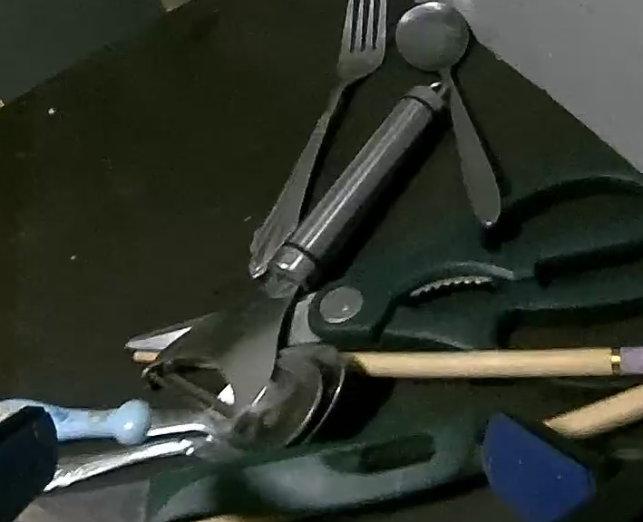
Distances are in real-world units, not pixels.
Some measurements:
Distance from the spot at pixel [426, 434] to the spot at pixel [404, 227]? Round it. Use a full sentence. The Euclidean distance from the spot at pixel [404, 227] to the spot at pixel [426, 434] measures 9 centimetres.
Which one is more in the foreground, the spot at pixel [527, 359] or the spot at pixel [326, 4]? Use a full sentence. Between the spot at pixel [527, 359] and the spot at pixel [326, 4], the one closer to the camera is the spot at pixel [527, 359].
Of the spot at pixel [295, 433] and the spot at pixel [197, 310], which one is farther from the camera? Use a full sentence. Ranking the spot at pixel [197, 310] and the spot at pixel [295, 433] by depth, the farther comes out as the spot at pixel [197, 310].
does the spot at pixel [426, 434] sit closer to the lens than the spot at pixel [404, 227] does
Write 1 for yes and 0 for no. 1
Depth of the spot at pixel [518, 98] from the viewer? Round it. Use a full sentence. The camera sees the spot at pixel [518, 98] at a depth of 28 centimetres.
